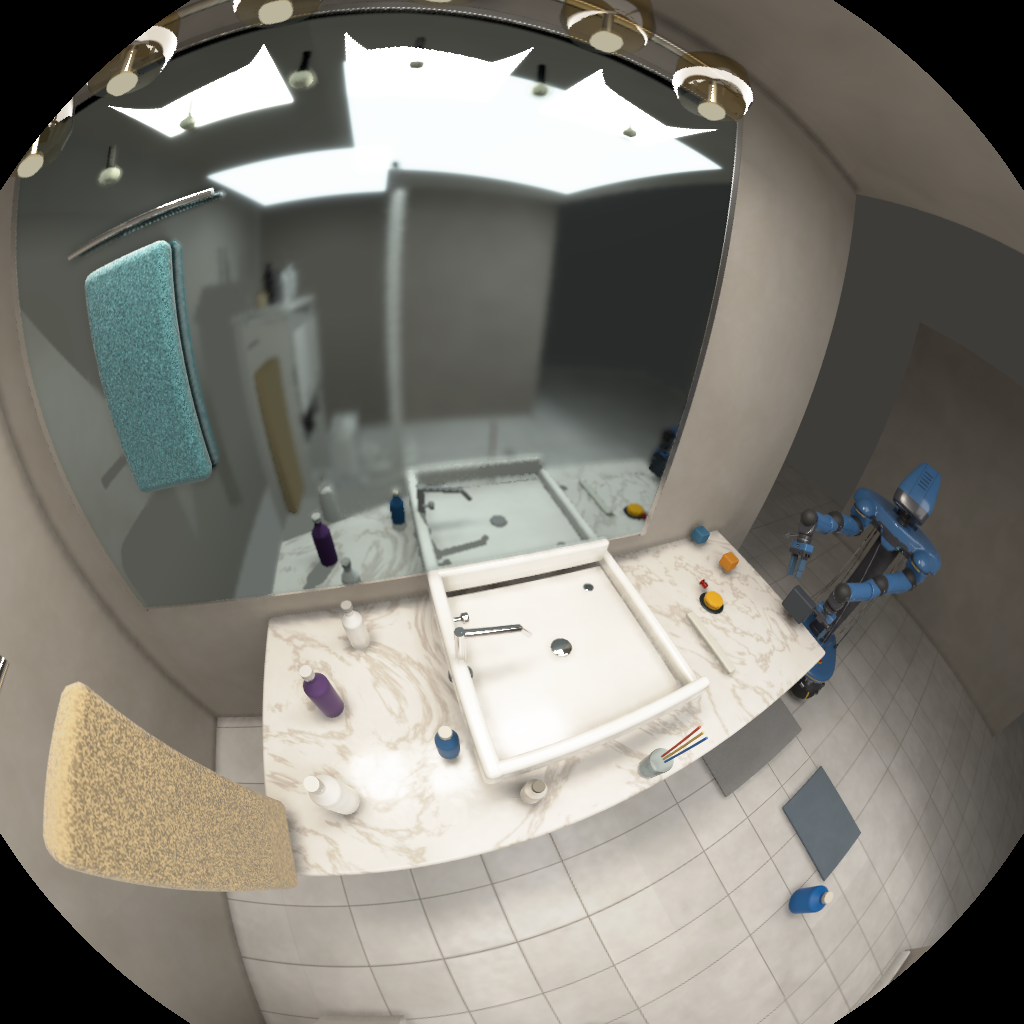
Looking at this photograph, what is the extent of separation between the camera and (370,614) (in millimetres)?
1046

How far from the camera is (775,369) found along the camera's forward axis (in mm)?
1053

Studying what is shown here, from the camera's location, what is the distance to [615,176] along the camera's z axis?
1.636 feet

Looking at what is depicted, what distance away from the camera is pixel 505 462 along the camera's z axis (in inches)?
33.92

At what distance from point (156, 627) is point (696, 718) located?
1806 mm

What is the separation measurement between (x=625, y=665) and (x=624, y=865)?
1079 millimetres

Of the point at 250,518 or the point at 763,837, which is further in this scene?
the point at 763,837

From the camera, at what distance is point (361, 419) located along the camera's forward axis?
0.68 metres

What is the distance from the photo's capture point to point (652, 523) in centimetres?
132.3

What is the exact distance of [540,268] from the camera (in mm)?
601

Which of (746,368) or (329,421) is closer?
(329,421)

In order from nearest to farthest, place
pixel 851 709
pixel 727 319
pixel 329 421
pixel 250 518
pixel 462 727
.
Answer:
pixel 329 421
pixel 250 518
pixel 462 727
pixel 727 319
pixel 851 709

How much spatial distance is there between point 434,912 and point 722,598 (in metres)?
1.69

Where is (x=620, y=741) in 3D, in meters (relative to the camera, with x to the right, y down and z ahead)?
(0.283, 0.598, 0.791)

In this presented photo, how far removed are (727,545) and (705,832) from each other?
1.40 m

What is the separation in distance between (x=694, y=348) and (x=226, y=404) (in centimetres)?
111.3

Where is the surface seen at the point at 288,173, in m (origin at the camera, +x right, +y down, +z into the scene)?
(-0.373, -0.565, 0.333)

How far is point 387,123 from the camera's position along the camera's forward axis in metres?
0.33

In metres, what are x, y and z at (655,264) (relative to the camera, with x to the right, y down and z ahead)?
(0.327, -0.563, 0.651)

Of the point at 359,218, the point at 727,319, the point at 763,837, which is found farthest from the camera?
the point at 763,837

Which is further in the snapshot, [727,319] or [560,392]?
[727,319]

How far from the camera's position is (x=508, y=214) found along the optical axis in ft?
1.69

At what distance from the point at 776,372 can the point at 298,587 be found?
1771mm
